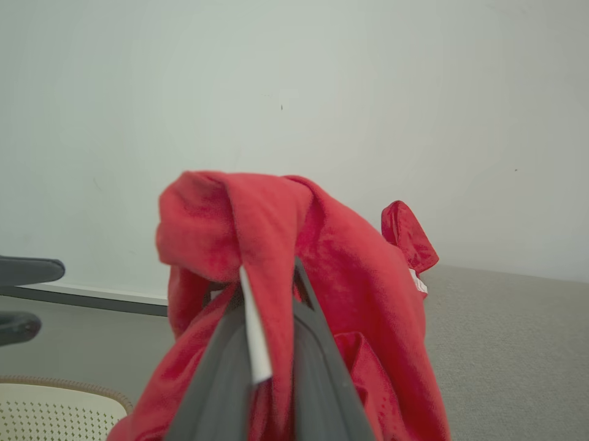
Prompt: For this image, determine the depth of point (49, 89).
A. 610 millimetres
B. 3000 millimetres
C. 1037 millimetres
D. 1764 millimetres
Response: A.

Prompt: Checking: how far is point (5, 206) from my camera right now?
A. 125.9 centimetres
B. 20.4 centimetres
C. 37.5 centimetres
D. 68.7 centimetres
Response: D.

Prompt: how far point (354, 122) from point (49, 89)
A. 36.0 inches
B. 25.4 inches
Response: B.

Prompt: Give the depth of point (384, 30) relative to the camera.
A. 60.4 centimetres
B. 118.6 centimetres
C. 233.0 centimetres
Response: A.

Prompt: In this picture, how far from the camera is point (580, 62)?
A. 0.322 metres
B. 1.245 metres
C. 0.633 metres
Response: C.

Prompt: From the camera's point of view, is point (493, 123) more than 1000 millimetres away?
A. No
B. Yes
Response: A.

